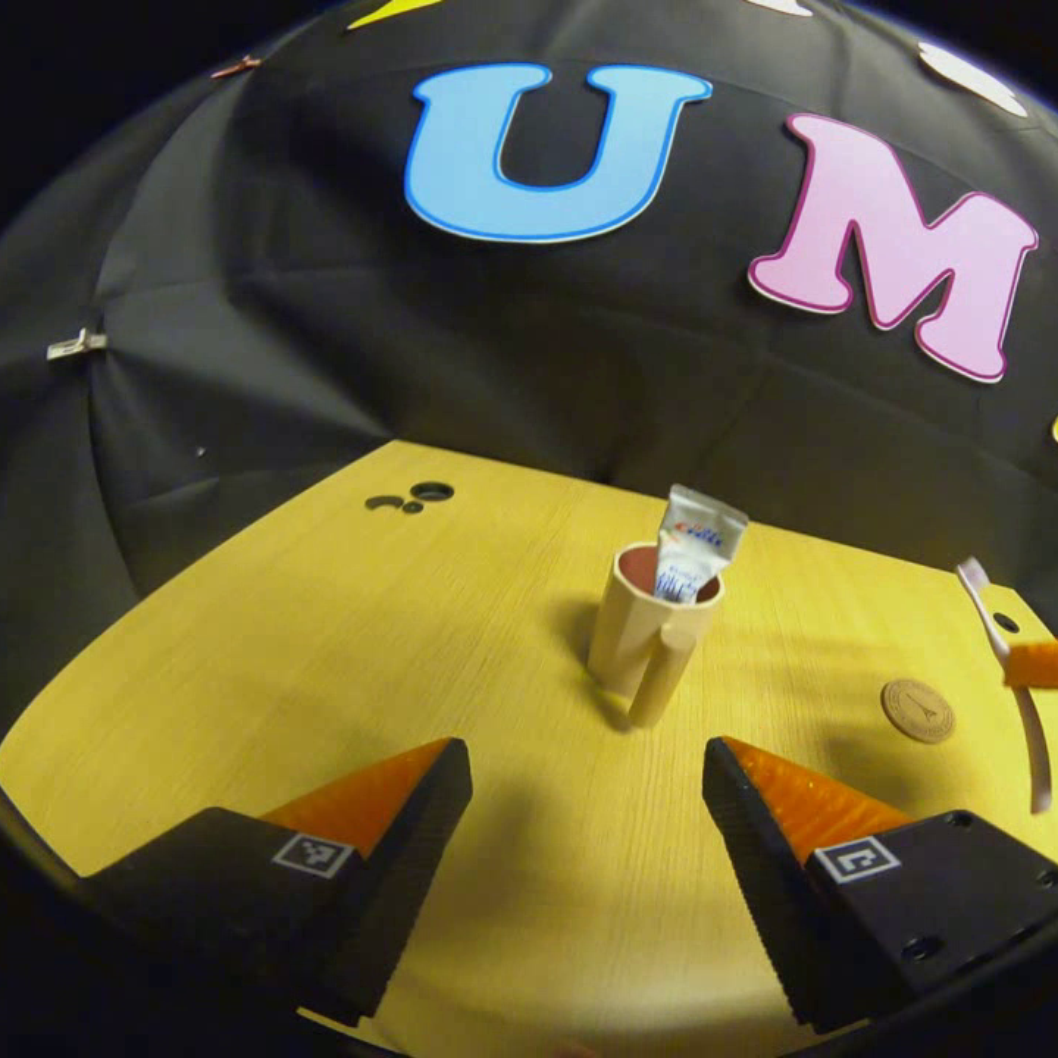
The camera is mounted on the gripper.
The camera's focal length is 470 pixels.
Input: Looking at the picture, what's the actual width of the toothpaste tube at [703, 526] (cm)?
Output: About 4.4 cm.
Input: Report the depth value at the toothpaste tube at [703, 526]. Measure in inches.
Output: About 10.3 in.
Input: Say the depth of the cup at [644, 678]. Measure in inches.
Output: About 9.8 in.
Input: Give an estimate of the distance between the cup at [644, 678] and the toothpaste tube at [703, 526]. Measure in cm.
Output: About 10.2 cm.
